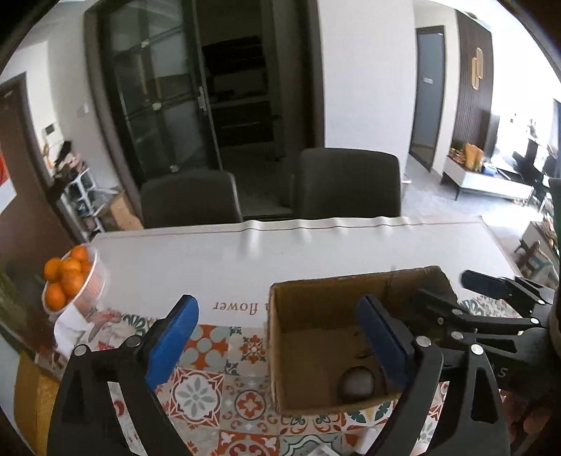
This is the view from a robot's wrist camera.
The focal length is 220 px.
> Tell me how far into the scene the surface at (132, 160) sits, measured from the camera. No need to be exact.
Somewhere near 135 centimetres.
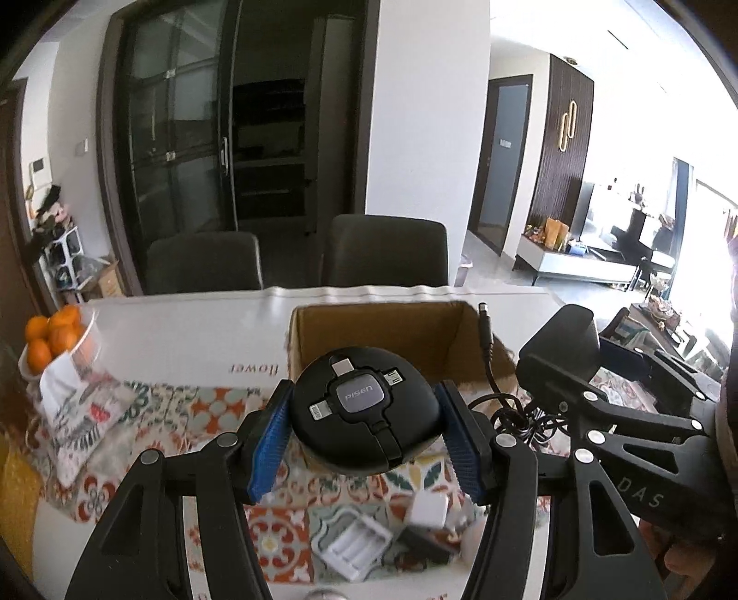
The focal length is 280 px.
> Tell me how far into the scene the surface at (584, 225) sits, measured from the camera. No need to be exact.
Somewhere near 237 centimetres.
